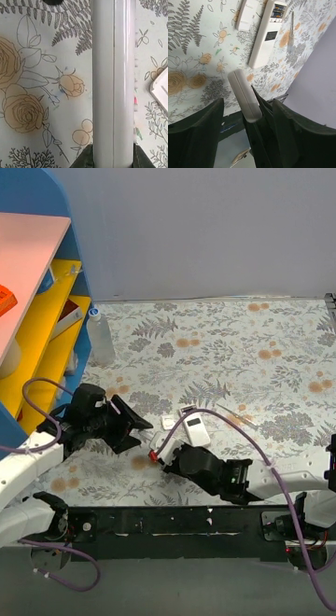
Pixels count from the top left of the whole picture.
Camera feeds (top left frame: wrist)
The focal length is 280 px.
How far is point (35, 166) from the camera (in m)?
0.185
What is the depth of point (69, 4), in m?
0.217
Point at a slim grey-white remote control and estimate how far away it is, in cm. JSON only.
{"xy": [114, 70], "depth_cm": 10.5}
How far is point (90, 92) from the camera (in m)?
0.210
